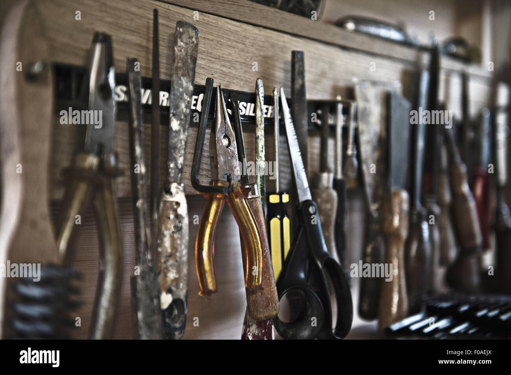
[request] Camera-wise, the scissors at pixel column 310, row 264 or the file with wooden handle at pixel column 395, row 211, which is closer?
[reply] the scissors
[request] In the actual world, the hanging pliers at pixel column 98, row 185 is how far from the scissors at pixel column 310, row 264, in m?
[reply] about 0.188 metres
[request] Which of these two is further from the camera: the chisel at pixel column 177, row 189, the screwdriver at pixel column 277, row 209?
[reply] the screwdriver
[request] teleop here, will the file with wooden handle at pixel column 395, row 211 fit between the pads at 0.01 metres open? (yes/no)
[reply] no
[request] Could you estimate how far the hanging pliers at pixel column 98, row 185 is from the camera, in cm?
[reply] about 29.6 centimetres
